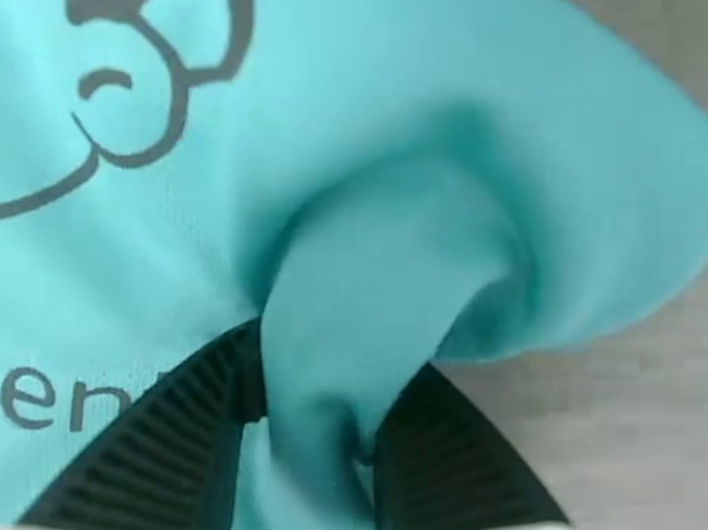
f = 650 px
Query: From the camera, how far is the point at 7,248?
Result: 133 mm.
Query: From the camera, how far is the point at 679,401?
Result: 167 mm.
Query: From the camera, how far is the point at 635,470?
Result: 176 mm.
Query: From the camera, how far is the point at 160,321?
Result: 137 mm.
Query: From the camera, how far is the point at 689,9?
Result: 130 mm.
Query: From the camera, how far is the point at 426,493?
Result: 89 mm.
